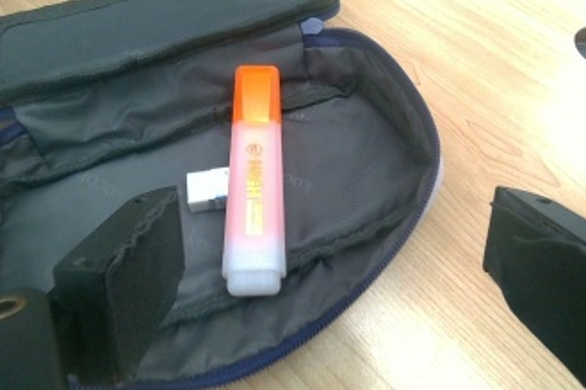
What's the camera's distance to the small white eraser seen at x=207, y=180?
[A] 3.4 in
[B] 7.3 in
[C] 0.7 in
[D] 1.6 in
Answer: B
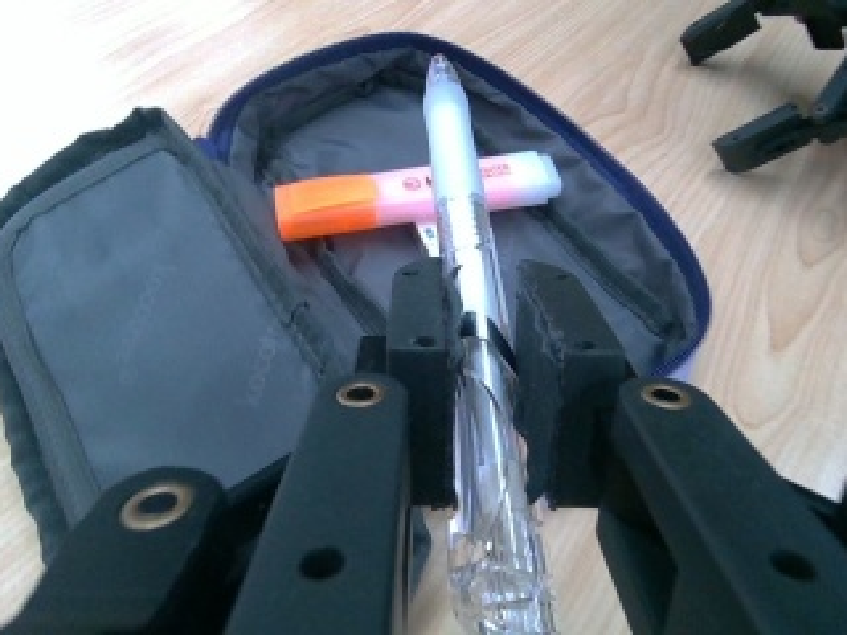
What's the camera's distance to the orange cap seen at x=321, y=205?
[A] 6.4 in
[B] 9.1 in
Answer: B
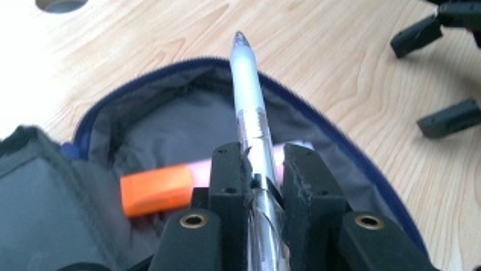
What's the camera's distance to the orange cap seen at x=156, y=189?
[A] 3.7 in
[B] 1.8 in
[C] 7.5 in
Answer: C
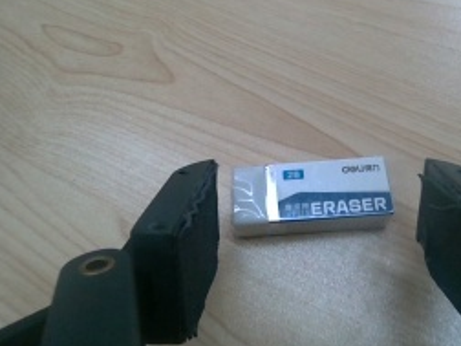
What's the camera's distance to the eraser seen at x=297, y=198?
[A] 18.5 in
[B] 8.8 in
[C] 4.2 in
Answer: C
